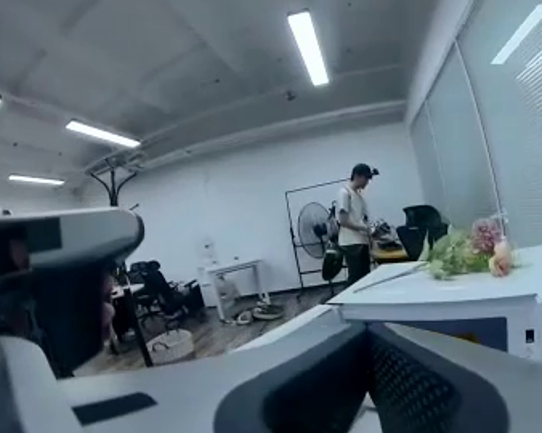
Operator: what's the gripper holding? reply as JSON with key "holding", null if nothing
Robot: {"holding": null}
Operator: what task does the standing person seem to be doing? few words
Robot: working with something at a table
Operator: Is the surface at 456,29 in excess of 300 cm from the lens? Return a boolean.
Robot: False
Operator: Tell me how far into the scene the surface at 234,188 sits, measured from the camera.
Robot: 515 cm.
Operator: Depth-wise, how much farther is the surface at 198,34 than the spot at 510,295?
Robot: 287 cm.
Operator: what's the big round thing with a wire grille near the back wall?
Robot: It's a large fan.
